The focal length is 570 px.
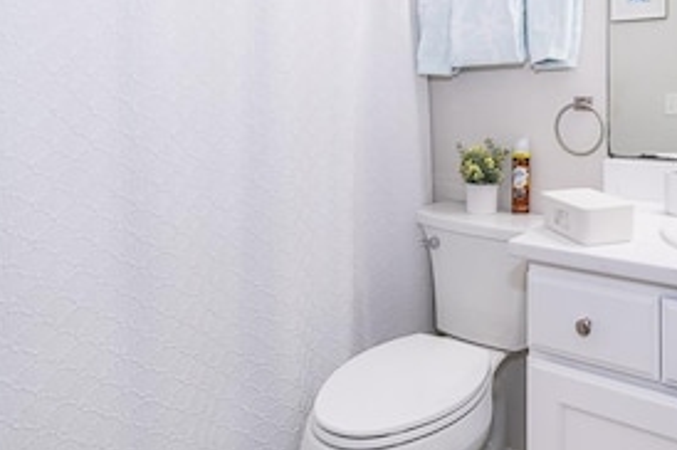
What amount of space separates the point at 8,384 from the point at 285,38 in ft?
2.79

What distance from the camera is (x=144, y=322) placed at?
1401 mm

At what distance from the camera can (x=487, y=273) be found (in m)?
1.51

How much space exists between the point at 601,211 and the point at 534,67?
2.10 feet

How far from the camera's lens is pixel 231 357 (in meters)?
1.52

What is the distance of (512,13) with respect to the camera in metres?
1.42

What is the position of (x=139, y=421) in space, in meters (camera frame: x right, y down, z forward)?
(-0.37, 0.37, 1.43)

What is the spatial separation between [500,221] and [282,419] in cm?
72

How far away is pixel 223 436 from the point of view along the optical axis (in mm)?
1545

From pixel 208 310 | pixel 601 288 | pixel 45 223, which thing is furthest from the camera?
pixel 208 310

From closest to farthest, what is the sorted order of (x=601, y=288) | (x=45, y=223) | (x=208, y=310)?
1. (x=601, y=288)
2. (x=45, y=223)
3. (x=208, y=310)

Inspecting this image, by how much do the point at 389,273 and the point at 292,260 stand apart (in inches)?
12.6

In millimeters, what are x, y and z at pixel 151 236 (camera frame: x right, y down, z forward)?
(-359, 2, 1373)

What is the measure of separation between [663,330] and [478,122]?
950 millimetres

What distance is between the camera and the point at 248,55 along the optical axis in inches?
55.9

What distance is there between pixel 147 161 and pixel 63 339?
13.9 inches

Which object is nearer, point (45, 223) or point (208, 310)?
point (45, 223)

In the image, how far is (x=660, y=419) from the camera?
923mm

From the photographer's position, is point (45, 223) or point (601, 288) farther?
point (45, 223)

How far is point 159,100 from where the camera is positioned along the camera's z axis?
4.36 feet

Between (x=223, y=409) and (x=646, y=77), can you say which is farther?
(x=223, y=409)

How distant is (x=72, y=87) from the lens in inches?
48.3

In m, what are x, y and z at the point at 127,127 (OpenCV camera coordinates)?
(-0.40, -0.22, 1.30)
